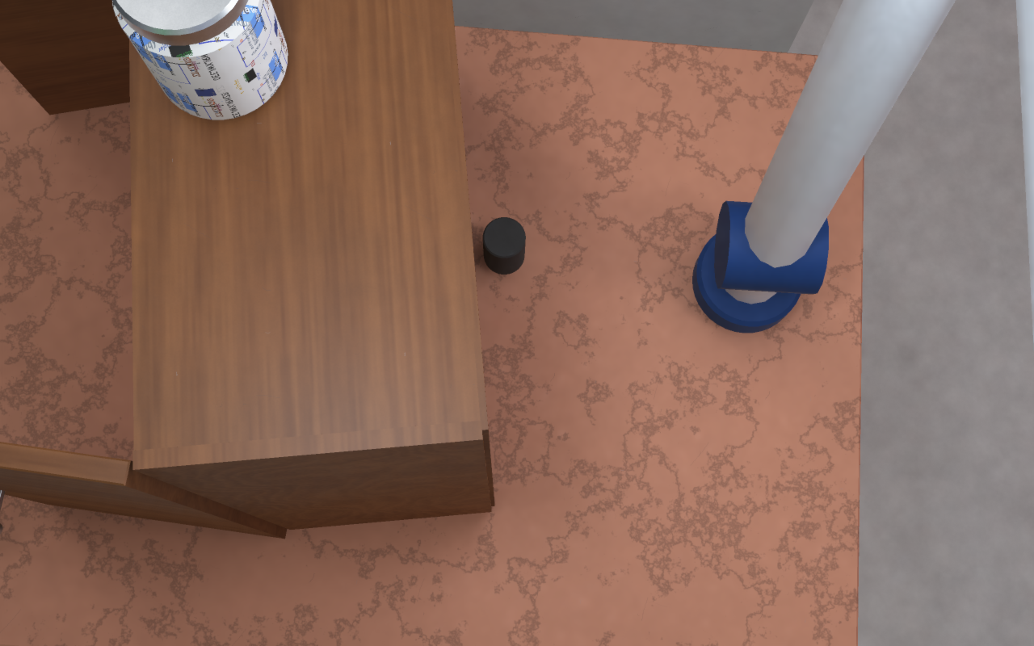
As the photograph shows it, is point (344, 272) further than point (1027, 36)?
Yes

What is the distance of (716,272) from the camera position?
1.072 meters

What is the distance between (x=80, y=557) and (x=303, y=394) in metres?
0.562

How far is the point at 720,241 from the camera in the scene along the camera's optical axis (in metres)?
1.056

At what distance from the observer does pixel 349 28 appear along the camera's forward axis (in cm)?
69.8

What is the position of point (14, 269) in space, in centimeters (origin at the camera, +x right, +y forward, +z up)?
(-49.7, 115.8, 5.3)

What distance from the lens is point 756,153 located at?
119.6 centimetres

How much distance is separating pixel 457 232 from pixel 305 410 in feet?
0.431

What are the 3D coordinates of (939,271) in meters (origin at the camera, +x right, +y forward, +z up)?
(0.751, 2.084, 0.091)

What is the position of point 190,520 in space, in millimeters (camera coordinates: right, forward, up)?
(-273, 980, -165)

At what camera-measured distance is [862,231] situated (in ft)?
3.863

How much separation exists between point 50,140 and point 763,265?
72.3 cm

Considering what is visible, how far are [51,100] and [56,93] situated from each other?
1.7 centimetres

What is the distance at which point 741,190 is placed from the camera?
118.6cm

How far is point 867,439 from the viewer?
2.011 metres

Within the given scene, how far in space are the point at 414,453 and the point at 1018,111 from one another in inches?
72.67

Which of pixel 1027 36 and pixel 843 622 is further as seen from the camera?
pixel 843 622

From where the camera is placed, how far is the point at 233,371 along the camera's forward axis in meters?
0.647

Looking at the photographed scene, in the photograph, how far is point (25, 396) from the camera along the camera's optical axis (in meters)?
1.128

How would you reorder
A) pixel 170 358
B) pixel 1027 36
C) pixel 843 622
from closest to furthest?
pixel 1027 36 → pixel 170 358 → pixel 843 622

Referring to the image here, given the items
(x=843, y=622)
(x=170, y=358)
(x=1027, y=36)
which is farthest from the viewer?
(x=843, y=622)

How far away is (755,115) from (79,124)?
692 millimetres

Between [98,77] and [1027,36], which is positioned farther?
[98,77]
